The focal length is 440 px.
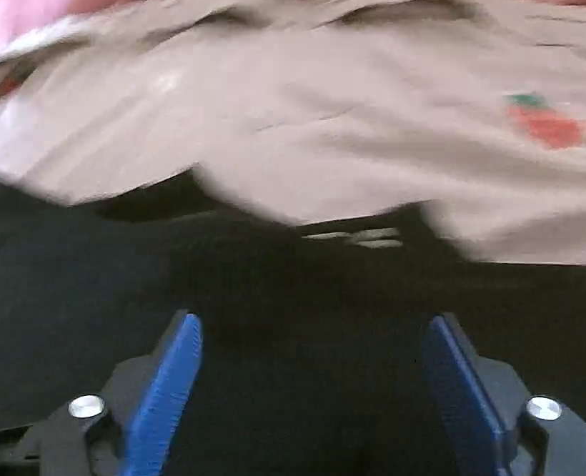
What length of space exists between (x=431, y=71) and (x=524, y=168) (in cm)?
11.5

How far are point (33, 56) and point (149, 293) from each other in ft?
1.383

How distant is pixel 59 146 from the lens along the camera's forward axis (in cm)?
32.5

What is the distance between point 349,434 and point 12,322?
0.557ft

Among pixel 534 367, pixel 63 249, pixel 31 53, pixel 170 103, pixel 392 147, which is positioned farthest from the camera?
pixel 31 53

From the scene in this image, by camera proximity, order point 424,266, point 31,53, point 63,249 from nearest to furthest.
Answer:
point 424,266 → point 63,249 → point 31,53

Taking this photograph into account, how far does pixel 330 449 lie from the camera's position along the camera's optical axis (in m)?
0.143

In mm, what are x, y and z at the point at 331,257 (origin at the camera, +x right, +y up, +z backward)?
(18, -9, -199)

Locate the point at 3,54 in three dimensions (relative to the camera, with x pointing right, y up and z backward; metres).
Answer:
(-0.355, 0.214, -0.413)

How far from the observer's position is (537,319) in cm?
16.1

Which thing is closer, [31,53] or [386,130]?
[386,130]

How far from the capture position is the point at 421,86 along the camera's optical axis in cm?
28.6

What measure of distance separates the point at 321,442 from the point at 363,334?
49mm

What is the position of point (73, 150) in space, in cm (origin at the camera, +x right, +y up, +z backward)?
(-18.1, 6.9, -32.2)

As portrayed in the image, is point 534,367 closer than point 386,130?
Yes

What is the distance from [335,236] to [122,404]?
139mm

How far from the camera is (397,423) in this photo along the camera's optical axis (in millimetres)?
147

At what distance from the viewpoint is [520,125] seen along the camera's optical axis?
0.240 meters

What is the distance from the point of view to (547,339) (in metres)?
0.153

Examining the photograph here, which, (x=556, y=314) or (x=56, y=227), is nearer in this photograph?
(x=556, y=314)

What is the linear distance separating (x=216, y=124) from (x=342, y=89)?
0.094m

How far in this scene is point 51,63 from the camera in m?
0.420

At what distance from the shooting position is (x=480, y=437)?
0.243ft
